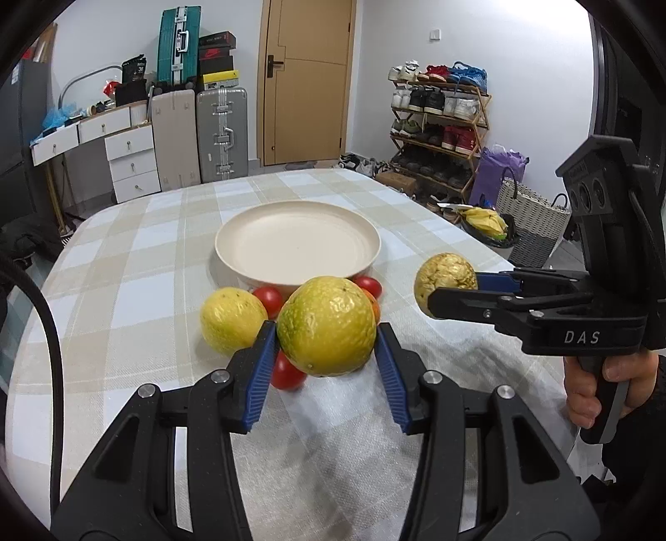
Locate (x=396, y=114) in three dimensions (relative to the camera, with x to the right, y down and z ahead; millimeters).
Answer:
(534, -1112, 1658)

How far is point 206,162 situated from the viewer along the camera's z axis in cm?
149.9

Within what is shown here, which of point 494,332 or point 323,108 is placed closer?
point 494,332

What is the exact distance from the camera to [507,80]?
0.945m

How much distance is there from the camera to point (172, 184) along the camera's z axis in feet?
4.783

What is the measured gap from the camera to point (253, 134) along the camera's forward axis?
2.019 meters

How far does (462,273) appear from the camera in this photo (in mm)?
150

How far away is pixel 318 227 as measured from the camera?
360 millimetres

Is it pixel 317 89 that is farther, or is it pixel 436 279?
pixel 317 89

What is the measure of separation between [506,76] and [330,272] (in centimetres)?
169.5

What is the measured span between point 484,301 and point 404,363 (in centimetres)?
7.0

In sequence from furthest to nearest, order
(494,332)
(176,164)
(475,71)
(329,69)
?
(329,69) → (176,164) → (475,71) → (494,332)

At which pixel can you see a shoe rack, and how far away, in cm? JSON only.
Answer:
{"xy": [437, 125], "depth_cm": 143.1}

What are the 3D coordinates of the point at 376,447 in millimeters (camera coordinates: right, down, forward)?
(33, 122, 134)

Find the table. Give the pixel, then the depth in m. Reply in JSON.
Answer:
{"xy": [125, 258], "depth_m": 0.276}

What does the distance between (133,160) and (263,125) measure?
47.31 inches

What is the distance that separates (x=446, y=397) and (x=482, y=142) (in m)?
1.732

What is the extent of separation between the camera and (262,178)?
1.826ft

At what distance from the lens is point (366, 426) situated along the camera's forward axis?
0.147m

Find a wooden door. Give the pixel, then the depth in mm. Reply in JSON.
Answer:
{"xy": [306, 79], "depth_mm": 1949}
